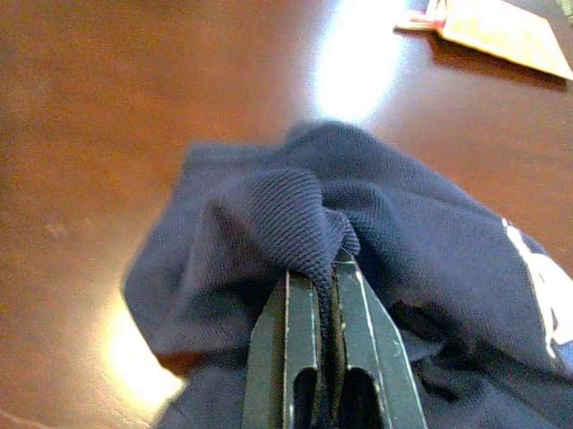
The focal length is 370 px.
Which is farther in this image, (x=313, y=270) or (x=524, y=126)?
(x=524, y=126)

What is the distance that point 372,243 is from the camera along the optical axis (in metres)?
0.098

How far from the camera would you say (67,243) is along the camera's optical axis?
0.495 ft

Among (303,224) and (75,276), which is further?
(75,276)

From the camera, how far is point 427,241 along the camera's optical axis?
0.105 m

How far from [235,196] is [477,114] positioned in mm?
280

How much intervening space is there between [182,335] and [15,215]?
0.350 feet

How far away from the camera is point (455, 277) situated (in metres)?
0.100

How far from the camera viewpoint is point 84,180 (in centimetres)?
16.9

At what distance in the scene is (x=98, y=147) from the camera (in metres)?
0.181

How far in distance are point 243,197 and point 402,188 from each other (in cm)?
6.0

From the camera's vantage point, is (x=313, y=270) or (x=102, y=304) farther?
(x=102, y=304)

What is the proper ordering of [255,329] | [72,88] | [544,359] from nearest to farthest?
1. [255,329]
2. [544,359]
3. [72,88]

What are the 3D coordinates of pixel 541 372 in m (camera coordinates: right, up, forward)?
(0.073, -0.047, 0.105)

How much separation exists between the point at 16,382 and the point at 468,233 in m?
0.156

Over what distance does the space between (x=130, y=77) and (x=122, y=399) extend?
170 millimetres

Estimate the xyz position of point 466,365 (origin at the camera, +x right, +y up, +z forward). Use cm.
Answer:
(5.4, -4.7, 11.0)

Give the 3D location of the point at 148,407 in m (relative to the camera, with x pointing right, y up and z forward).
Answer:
(-0.049, -0.068, 0.126)

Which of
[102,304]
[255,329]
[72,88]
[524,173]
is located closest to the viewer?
[255,329]

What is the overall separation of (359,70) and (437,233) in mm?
206

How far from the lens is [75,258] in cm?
14.8

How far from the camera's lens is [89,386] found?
0.126 meters

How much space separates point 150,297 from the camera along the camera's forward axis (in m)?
0.111
